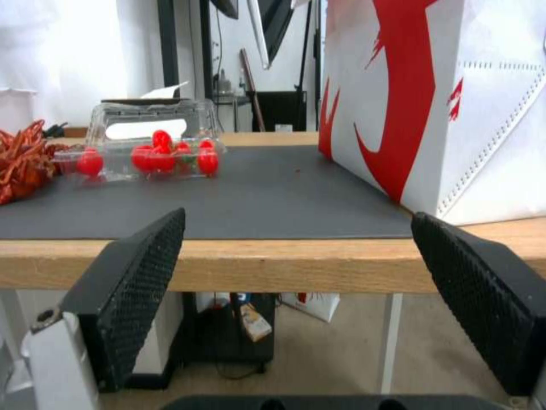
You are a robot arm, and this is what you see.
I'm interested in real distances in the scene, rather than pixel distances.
- Calculate the distance from point 304,352 to point 123,217.
- 44.3 inches
- How far is point 310,368 from point 83,225?
- 43.0 inches
- How far off is point 468,313 from point 329,324?
- 54.5 inches
- Under 4.2 inches from the camera, point 123,217?
- no
- I need to know which of point 83,225 and point 310,368 is farther from the camera.
- point 310,368
- Order point 468,313 and point 58,393 by distance to the camera: which is closest?
- point 58,393
- Say the depth of point 304,352.
- 48.7 inches
